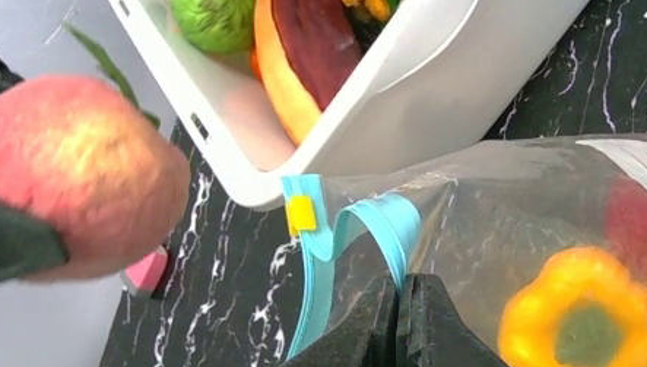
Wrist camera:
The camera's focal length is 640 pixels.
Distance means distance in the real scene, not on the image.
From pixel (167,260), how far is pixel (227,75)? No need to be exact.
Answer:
256 mm
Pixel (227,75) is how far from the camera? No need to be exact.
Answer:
529 mm
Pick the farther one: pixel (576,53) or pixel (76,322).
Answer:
Pixel (76,322)
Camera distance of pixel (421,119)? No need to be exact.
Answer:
388 mm
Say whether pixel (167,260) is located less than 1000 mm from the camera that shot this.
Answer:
Yes
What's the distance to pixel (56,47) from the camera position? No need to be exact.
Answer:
724 mm
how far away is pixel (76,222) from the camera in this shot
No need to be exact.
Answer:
208 mm
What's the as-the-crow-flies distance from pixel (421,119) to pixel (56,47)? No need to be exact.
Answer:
485 mm
